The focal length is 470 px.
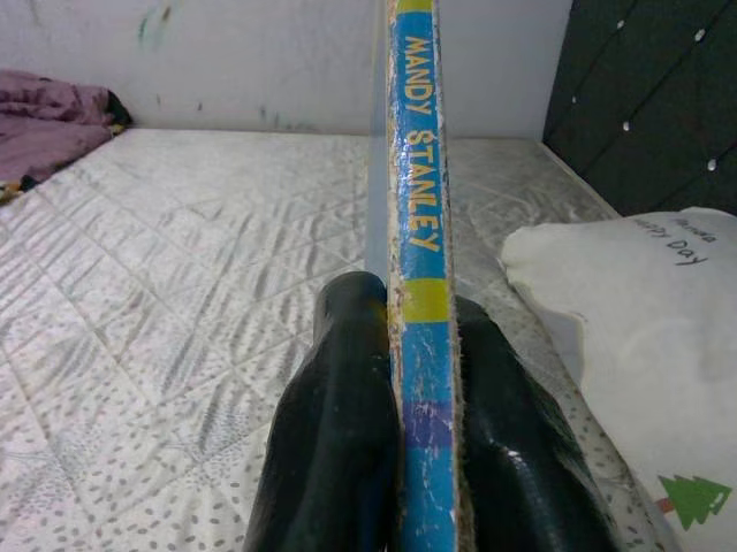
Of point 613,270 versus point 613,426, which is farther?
point 613,270

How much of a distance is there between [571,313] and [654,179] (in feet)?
1.54

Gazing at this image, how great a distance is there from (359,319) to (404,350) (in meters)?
0.01

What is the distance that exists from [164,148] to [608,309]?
113.5 cm

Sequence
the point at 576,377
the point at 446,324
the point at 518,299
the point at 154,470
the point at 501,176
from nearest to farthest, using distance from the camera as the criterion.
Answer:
the point at 446,324 → the point at 154,470 → the point at 576,377 → the point at 518,299 → the point at 501,176

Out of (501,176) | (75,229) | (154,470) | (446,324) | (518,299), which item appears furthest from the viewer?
(501,176)

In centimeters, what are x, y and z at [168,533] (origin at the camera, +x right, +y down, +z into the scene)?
(-17.6, 22.6, 40.6)

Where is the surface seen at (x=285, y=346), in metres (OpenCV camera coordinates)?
(-0.112, 0.095, 0.610)

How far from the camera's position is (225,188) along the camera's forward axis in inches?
40.19

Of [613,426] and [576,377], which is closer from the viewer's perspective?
[613,426]

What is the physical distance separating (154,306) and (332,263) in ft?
0.91

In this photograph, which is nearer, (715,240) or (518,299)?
(715,240)

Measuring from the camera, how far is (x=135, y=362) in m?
0.57

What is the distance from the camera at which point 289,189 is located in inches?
40.50

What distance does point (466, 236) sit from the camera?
888 millimetres

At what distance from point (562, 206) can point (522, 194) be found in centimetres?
9.2

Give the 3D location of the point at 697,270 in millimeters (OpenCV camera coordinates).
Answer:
(355, -3, 504)

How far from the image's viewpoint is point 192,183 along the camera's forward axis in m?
1.04

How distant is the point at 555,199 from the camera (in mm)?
1038

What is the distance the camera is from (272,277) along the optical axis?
742 millimetres

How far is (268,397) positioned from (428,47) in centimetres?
50.4

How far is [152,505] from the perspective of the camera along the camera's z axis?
425 mm

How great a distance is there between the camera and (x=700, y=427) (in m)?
0.39
